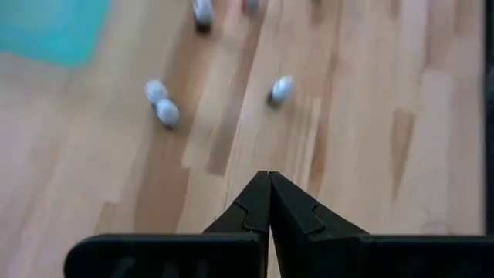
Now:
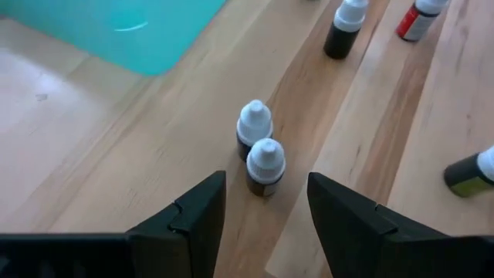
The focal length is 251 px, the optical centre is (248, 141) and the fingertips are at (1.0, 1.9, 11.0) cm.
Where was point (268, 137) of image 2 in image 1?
[165, 98]
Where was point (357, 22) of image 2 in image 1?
[208, 10]
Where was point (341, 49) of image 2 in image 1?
[205, 29]
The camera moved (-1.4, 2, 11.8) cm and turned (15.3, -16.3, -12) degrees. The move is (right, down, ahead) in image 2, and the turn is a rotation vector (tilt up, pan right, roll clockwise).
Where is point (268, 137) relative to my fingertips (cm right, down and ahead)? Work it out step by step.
Same point in image 1: (165, 98)
Lens distortion: small
Corrected for the turn = (165, 98) rotated by (-15.3, 16.3, 12) degrees = (243, 158)
Shift in x = 243 - 268 = -25 px
Pixels from centre = 243 - 248 = -5 px
Depth = (focal length * move right - pixels from centre * move ahead) / shift = (251 * (-1.4) - (-5) * 11.8) / (-25) = (-351.4 - (-59)) / (-25) = -292.4 / (-25) = 11.7 cm
Right of the camera = (x - centre x) * depth / focal length = (268 - 248) * 11.7 / 251 = 0.9 cm
Down from the camera = (y - centre y) * depth / focal length = (137 - 141) * 11.7 / 251 = -0.2 cm
From the fingertips = (right, down, depth) - fingertips = (0.9, -0.2, 11.7) - (1.0, 1.9, 11.0) = (-0.1, -2.1, 0.7) cm
Between the fingers? maybe
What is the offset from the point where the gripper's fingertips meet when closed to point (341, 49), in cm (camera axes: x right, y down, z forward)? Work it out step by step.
Same point in image 1: (205, 29)
Lens distortion: small
Corrected for the turn = (205, 29) rotated by (-15.3, 16.3, 12) degrees = (293, 103)
Shift in y = 103 - 49 = 54 px
Pixels from centre = 103 - 141 = -38 px
Depth = (focal length * move down - pixels from centre * move ahead) / shift = (251 * 2 - (-38) * 11.8) / 54 = (502 - (-448.4)) / 54 = 950.4 / 54 = 17.6 cm
Right of the camera = (x - centre x) * depth / focal length = (341 - 248) * 17.6 / 251 = 6.5 cm
Down from the camera = (y - centre y) * depth / focal length = (49 - 141) * 17.6 / 251 = -6.5 cm
From the fingertips = (right, down, depth) - fingertips = (6.5, -6.5, 17.6) - (1.0, 1.9, 11.0) = (5.5, -8.4, 6.6) cm
Between the fingers? no
